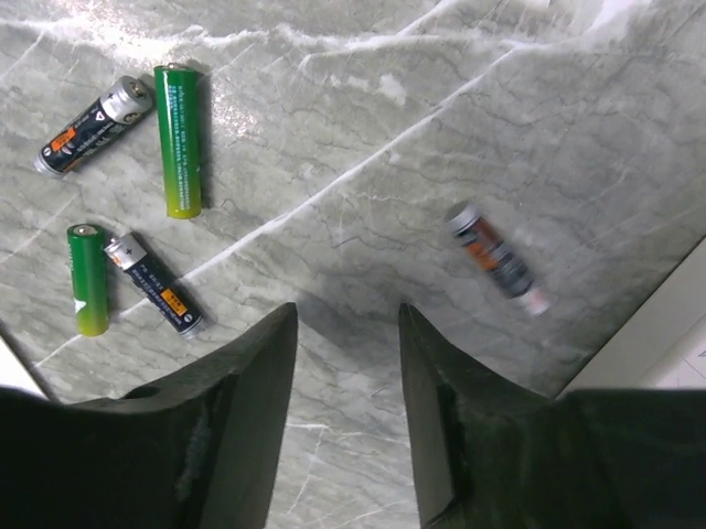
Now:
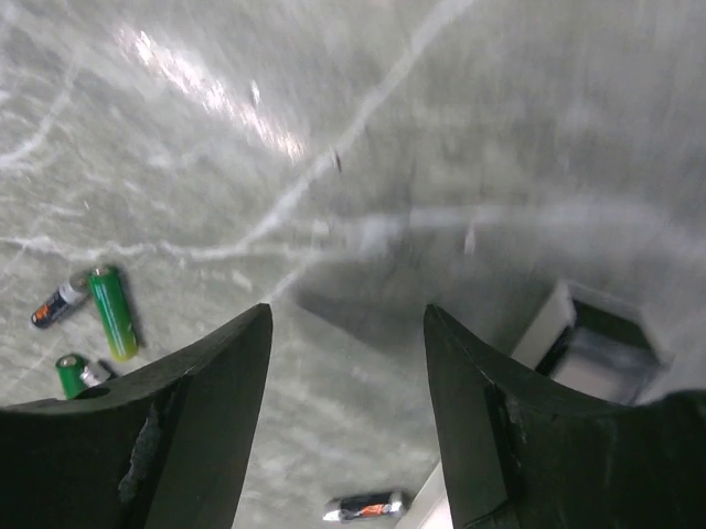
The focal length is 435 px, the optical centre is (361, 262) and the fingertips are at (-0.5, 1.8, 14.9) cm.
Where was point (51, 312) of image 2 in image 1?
[79, 140]
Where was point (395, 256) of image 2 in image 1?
[633, 44]
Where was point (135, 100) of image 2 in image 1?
out of view
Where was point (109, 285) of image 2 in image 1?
[187, 92]
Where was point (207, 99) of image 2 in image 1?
out of view
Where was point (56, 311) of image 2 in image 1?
[88, 139]
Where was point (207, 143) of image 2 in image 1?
out of view
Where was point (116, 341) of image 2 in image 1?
[181, 182]
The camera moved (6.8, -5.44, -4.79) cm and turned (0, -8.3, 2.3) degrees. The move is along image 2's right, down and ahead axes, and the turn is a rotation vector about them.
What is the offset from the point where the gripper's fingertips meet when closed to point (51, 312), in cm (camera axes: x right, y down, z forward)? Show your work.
Same point in image 1: (79, 140)
Lens distortion: small
With the camera's turn undone = (79, 140) rotated by (0, 8.3, -2.3) degrees = (157, 159)
Shift in y = 159 − 312 = -153 px
Pixels from centre = 159 − 262 = -103 px
Depth = (focal length × move down − pixels from centre × move ahead) ÷ shift = (435 × (-5.44) − (-103) × (-4.79)) ÷ (-153) = (-2366.4 − 493.37) ÷ (-153) = -2859.77 ÷ (-153) = 18.7 cm
Right of the camera ≈ -13.5 cm
Down from the camera ≈ 2.2 cm
Offset = (right, down, depth) − fingertips = (-13.5, 2.2, 18.7) − (-0.5, 1.8, 14.9) = (-13.0, 0.4, 3.8) cm
Between the fingers? no
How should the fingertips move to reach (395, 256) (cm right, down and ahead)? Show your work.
Same point in image 1: (633, 44)
Lens distortion: small
With the camera's turn undone = (633, 44) rotated by (0, 8.3, -2.3) degrees = (720, 7)
Shift in x = 720 − 395 = 325 px
Pixels from centre = 720 − 361 = 359 px
Depth = (focal length × move right − pixels from centre × move ahead) ÷ shift = (435 × 6.8 − 359 × (-4.79)) ÷ 325 = (2958 − (-1719.61)) ÷ 325 = 4677.61 ÷ 325 = 14.4 cm
Right of the camera = (x − centre x) × depth ÷ focal length = (395 − 361) × 14.4 ÷ 435 = 1.1 cm
Down from the camera = (y − centre y) × depth ÷ focal length = (256 − 262) × 14.4 ÷ 435 = -0.2 cm
Offset = (right, down, depth) − fingertips = (1.1, -0.2, 14.4) − (-0.5, 1.8, 14.9) = (1.6, -2.0, -0.5) cm
Between the fingers? maybe
